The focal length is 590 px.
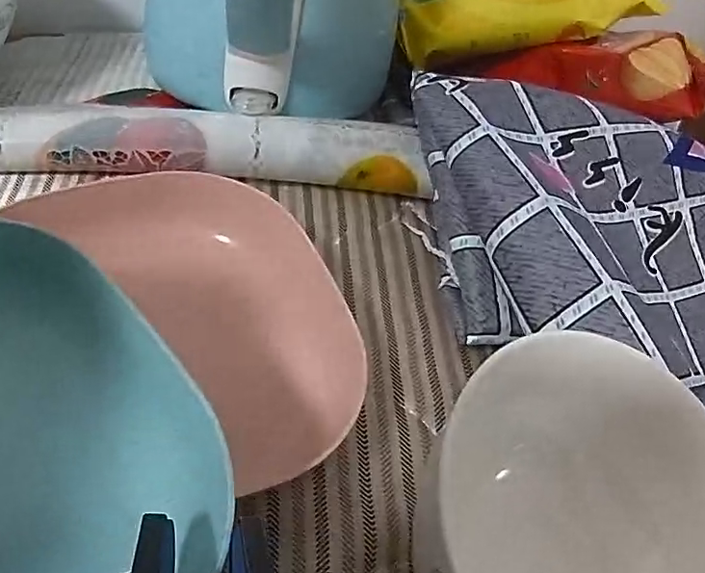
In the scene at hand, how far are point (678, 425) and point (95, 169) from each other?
27.1 cm

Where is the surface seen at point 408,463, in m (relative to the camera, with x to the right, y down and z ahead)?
(0.022, 0.062, 0.205)

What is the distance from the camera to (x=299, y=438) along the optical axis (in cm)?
19.7

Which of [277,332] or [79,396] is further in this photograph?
[277,332]

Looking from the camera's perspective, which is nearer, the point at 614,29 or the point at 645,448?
the point at 645,448

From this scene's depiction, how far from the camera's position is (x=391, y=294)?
25.9 centimetres

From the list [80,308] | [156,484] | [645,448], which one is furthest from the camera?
[645,448]

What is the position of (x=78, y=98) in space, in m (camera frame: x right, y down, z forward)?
(-0.158, -0.120, 0.321)

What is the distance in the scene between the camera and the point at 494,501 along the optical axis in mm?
175

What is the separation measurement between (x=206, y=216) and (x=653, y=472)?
7.87 inches

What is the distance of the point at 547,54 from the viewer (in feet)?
1.126

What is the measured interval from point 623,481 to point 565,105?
184mm

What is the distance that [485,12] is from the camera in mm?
335

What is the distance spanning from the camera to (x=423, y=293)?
26.5cm

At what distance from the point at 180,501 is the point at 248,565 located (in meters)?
0.037

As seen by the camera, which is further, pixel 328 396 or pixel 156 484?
pixel 328 396

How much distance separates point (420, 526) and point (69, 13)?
432 mm

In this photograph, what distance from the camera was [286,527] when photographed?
176 millimetres

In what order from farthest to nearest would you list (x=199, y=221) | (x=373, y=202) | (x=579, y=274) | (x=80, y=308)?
(x=373, y=202)
(x=199, y=221)
(x=579, y=274)
(x=80, y=308)

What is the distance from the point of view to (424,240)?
27.8 centimetres

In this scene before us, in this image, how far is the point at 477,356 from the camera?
247 millimetres

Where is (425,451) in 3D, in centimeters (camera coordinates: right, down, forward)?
(2.8, 5.8, 21.0)

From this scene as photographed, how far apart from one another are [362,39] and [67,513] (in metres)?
0.269
